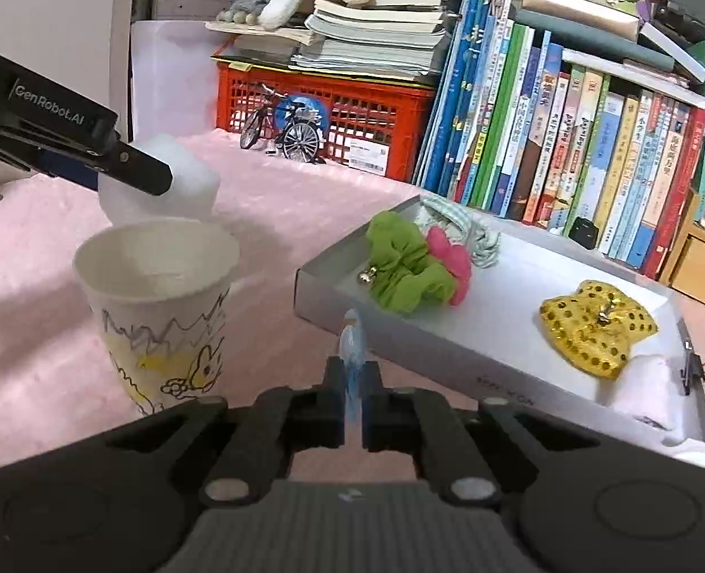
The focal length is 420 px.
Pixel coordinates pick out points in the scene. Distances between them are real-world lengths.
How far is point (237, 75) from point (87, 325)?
535 millimetres

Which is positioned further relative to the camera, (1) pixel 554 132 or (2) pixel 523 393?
(1) pixel 554 132

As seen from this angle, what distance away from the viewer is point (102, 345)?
0.233 metres

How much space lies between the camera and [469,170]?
0.537 meters

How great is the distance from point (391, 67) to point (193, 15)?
368mm

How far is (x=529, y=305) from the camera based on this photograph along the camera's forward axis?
34.0cm

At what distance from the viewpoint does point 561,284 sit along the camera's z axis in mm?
378

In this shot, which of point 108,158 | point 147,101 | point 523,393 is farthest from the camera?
point 147,101

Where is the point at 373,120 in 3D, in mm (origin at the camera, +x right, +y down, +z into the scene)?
(29, -226, 544)

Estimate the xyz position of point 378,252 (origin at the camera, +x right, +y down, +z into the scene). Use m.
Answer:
(0.018, -0.023, 0.290)

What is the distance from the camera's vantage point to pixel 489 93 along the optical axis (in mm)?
475

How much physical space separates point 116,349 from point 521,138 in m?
0.515

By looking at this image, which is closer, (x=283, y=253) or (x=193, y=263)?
(x=193, y=263)

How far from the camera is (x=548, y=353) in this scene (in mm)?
285

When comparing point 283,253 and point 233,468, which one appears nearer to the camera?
point 233,468

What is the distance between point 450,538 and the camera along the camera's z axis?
0.046 m

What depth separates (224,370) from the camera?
23.8 centimetres

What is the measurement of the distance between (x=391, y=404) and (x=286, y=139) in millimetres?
572

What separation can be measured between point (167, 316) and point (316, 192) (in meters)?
0.366

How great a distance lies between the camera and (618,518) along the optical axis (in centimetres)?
4.4

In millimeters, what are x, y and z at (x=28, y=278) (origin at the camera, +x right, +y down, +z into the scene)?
(-264, -2, 269)

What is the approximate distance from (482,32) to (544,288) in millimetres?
322

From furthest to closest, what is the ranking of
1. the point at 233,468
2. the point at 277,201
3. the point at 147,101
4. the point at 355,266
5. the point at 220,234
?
the point at 147,101 > the point at 277,201 > the point at 355,266 > the point at 220,234 > the point at 233,468
